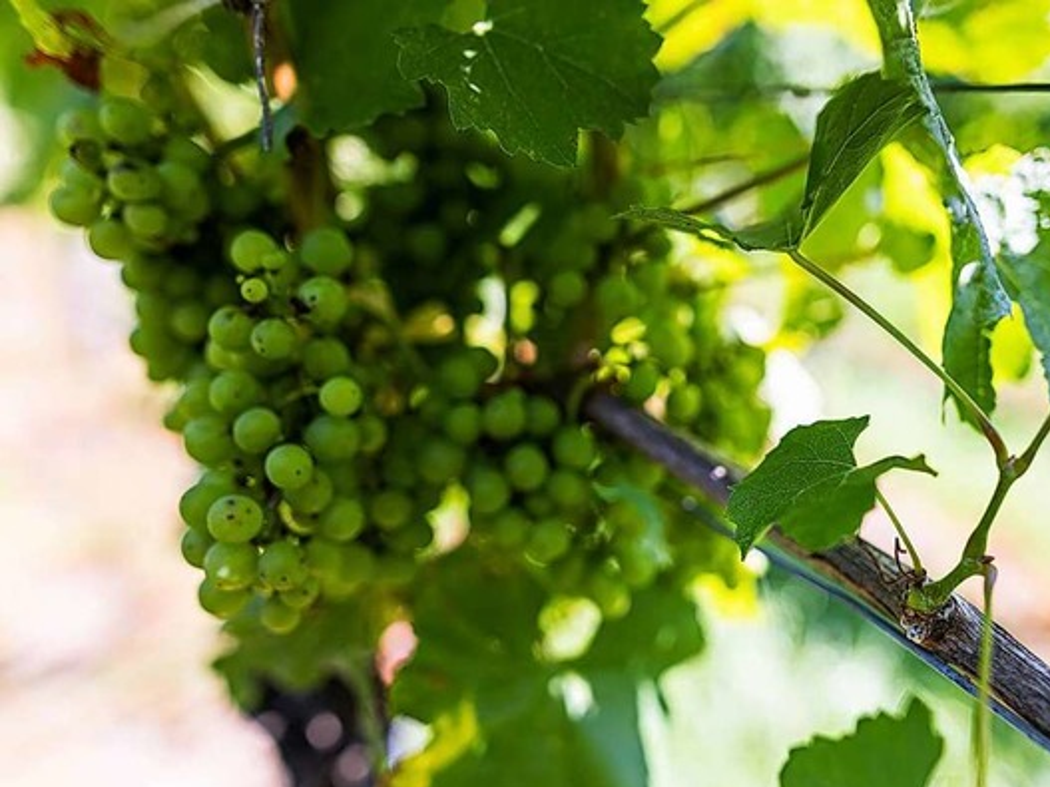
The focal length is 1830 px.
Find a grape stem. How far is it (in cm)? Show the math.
Position in the image: (913, 351)
Opposite edges: (791, 250), (1011, 459)
Size in the image = sqrt((1011 - 791)**2 + (459 - 250)**2) = 303 px
Actual size ~ 6.4 cm
Depth = focal length * actual size / size in the image = 1830 * 6.4 / 303 = 38.7 cm
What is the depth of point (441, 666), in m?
0.539
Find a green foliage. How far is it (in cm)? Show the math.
Position in the image: (811, 487)
Opposite edges: (732, 521), (921, 457)
Size in the image = sqrt((921 - 732)**2 + (521 - 457)**2) = 200 px
Actual size ~ 4.3 cm
Depth = focal length * actual size / size in the image = 1830 * 4.3 / 200 = 39.3 cm
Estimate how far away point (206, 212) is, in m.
0.460
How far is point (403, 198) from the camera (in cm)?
51.0
